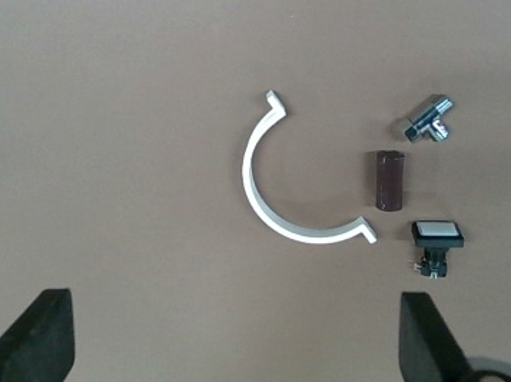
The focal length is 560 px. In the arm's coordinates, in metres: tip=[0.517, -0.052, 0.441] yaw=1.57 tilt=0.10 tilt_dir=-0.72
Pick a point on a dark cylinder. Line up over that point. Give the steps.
Dark cylinder: pixel (388, 179)
Going straight down, the gripper lands at: (289, 102)
Offset right in the picture: about 0.105 m
Offset up in the picture: about -0.081 m
Picture right, in the arm's axes = (cos(yaw), sin(yaw)) = (cos(1.57), sin(1.57)) = (0.001, 1.000)
Picture up, in the arm's axes = (-sin(yaw), cos(yaw)) = (-1.000, 0.001)
Move = offset right * picture right + offset up * picture up = 0.105 * (0.001, 1.000) + (-0.081) * (-1.000, 0.001) = (0.081, 0.105) m
Goal = tip + move = (0.517, -0.052) + (0.081, 0.105) = (0.598, 0.053) m
Distance to move = sqrt(0.081^2 + 0.105^2) = 0.133 m
Lined up before the move (within 0.02 m)? 0.133 >= 0.02, so no
